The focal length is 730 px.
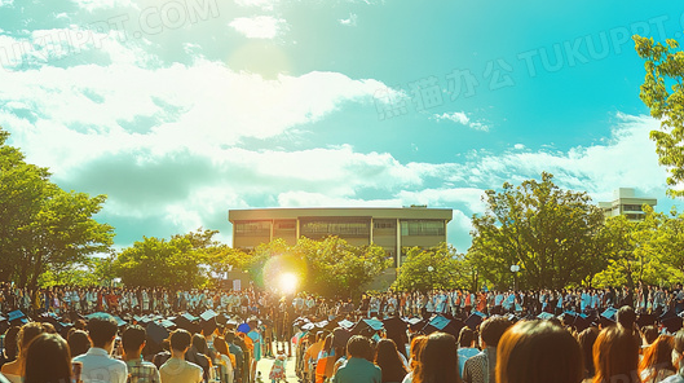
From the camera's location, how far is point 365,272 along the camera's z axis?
66.5 meters

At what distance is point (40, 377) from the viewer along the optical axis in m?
3.56

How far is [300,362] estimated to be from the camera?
758 inches

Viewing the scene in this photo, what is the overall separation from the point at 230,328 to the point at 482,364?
10998 mm

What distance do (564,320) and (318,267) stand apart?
157 feet

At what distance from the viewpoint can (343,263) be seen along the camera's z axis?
64.0 meters

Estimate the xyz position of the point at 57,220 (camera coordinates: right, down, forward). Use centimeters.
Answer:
(-1778, 184, 4411)

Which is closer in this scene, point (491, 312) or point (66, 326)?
point (66, 326)

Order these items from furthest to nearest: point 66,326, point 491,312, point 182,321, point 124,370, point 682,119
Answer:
point 491,312 → point 682,119 → point 182,321 → point 66,326 → point 124,370

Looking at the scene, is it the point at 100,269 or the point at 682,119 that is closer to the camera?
the point at 682,119

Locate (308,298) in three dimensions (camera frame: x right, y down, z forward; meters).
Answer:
(-1.89, 5.89, 40.31)

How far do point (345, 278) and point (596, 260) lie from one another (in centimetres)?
2051

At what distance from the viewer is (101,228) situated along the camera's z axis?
47510 millimetres

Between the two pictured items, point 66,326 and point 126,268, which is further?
point 126,268

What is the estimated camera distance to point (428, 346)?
4013 mm

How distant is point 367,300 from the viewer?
4240cm

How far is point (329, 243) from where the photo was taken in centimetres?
6653

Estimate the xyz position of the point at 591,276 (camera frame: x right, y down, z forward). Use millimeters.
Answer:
(19560, 6636, 59368)

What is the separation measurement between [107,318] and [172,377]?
3037 mm

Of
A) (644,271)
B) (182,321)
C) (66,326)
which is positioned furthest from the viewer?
(644,271)

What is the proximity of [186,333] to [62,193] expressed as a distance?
42.0 m

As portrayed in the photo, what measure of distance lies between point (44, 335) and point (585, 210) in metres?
53.6

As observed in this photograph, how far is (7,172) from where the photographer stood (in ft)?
141
